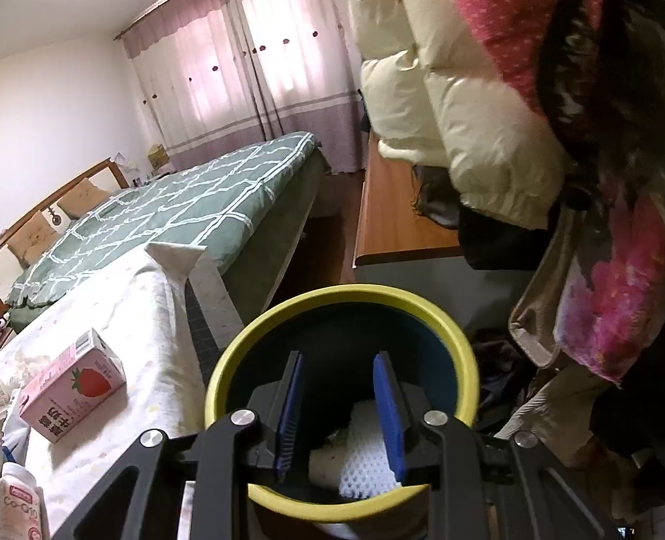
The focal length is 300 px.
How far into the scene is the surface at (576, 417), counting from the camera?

24.1cm

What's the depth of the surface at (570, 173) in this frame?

17.3cm

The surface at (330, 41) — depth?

215.9cm

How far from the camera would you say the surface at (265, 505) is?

15.4cm

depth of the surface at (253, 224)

103.0cm

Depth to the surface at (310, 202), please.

177.0cm

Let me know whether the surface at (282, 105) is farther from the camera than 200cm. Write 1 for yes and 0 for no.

1

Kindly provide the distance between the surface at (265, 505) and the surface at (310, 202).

171.3cm

